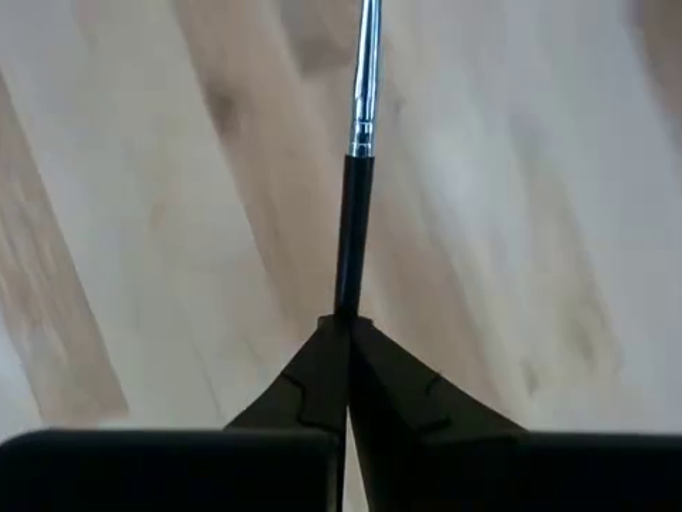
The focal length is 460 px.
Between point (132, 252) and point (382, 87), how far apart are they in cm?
13.4

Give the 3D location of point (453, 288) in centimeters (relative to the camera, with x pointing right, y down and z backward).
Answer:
(4.8, 1.4, -20.5)

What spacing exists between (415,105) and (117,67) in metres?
0.134

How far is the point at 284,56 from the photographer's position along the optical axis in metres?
0.198

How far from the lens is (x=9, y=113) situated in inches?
8.00

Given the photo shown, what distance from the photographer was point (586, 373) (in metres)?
0.206

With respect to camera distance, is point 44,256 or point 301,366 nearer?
point 301,366

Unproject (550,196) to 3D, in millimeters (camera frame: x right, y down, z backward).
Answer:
(87, -25, -200)

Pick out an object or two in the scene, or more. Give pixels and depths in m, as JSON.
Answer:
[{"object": "thin dark-handled paintbrush", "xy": [351, 185], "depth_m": 0.103}]

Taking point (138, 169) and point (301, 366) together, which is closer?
point (301, 366)

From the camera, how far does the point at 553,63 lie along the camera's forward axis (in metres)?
0.196

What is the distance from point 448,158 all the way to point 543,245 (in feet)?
0.178

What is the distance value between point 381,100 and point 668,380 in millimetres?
170

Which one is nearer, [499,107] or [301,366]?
[301,366]

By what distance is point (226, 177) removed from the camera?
0.203 meters

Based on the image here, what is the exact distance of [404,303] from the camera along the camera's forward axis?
0.206m

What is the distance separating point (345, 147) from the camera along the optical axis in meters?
0.201

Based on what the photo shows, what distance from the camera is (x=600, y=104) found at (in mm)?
197
